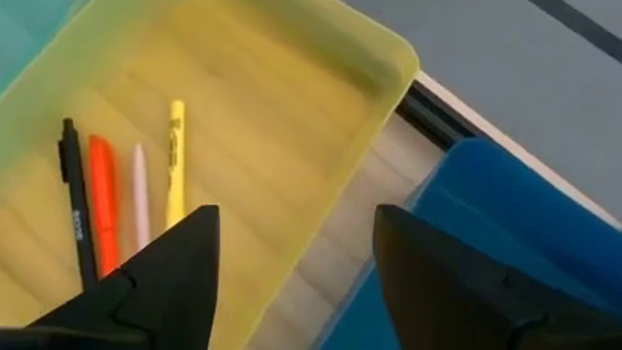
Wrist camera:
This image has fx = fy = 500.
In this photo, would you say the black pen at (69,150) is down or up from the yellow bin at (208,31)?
Down
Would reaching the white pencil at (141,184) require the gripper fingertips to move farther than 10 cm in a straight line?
Yep
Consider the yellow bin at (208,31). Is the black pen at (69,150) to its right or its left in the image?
Left
